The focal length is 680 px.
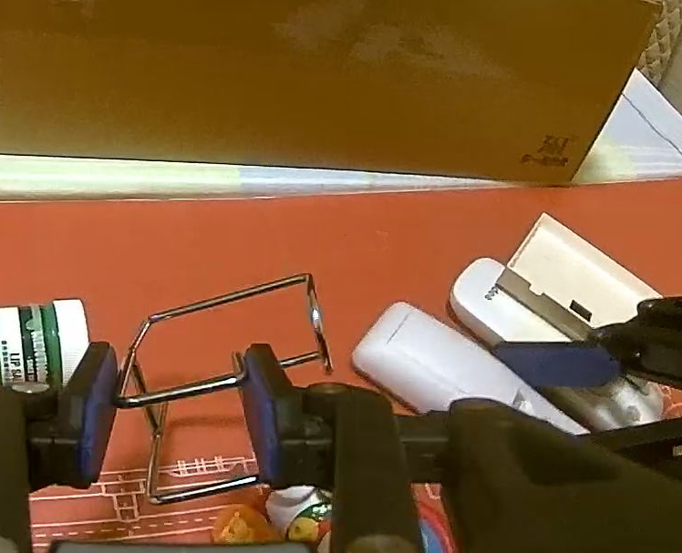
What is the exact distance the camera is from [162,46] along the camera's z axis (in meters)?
0.259

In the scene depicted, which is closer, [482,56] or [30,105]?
[30,105]

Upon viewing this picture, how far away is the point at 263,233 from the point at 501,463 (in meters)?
0.228

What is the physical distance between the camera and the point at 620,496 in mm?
74

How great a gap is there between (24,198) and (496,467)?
0.249 meters

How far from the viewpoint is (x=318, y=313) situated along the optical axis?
0.917ft

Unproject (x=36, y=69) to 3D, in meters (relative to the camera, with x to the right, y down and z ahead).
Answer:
(-0.123, -0.085, 0.250)

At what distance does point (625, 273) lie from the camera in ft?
1.160

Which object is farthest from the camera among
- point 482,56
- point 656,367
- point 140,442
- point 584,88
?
point 584,88

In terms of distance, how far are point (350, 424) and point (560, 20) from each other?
273 millimetres

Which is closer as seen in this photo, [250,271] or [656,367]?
[656,367]

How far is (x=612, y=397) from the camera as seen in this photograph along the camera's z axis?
0.270 metres

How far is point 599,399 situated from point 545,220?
125 millimetres

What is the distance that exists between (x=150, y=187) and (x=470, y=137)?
169mm

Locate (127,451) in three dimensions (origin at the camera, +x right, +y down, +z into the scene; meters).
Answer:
(-0.068, 0.059, 0.213)

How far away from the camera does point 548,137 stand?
0.370 m

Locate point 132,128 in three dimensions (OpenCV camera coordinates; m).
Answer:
(-0.092, -0.066, 0.288)

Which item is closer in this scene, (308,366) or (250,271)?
(308,366)

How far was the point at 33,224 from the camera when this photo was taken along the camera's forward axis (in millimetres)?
263

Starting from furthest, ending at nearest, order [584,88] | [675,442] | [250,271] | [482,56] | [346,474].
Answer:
[584,88]
[482,56]
[250,271]
[675,442]
[346,474]

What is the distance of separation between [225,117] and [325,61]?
0.170 ft

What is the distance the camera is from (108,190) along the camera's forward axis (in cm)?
28.7

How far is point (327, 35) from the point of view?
0.278 m
